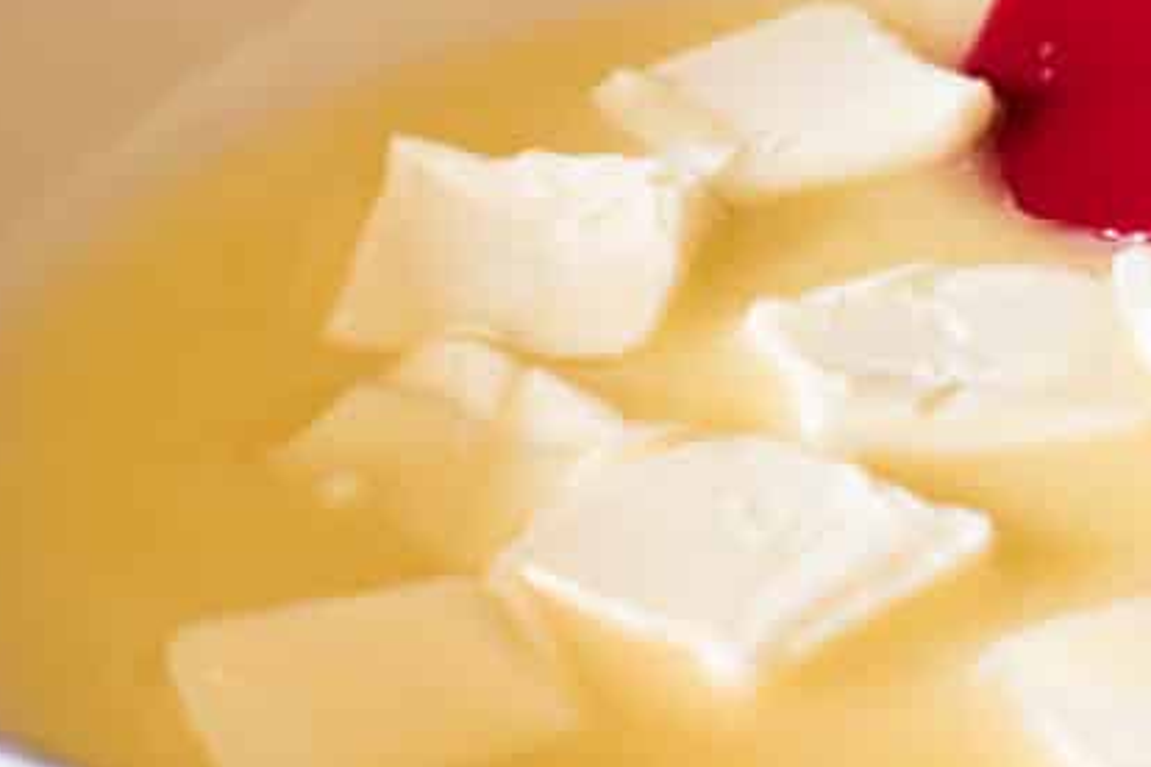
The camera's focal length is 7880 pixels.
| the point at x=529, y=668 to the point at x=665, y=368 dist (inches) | 3 |
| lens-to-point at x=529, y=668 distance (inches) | 26 |
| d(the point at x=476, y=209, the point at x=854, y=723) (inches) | 4 |
